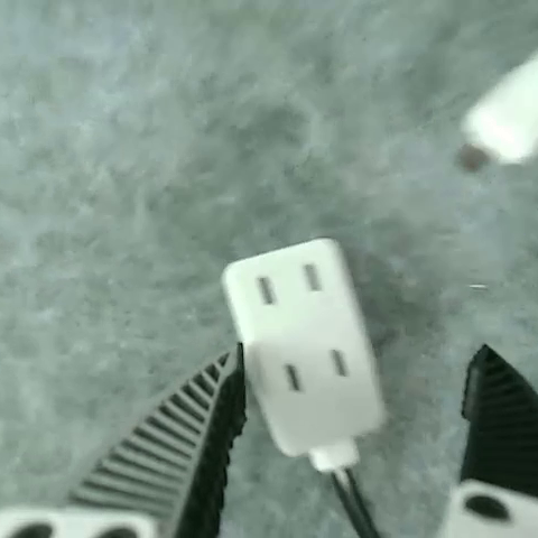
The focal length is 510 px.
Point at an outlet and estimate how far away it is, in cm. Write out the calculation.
Pixel: (311, 363)
Opposite edges: (279, 250), (334, 447)
Size in the image = √((334 − 279)² + (447 − 250)²) = 205 px
Physical size ≈ 4.5 cm
Distance = focal length × physical size / size in the image = 510 × 4.5 / 205 = 11.2 cm
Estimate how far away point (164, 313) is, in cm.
12.3
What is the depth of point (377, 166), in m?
0.13
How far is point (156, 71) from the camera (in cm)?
11.6
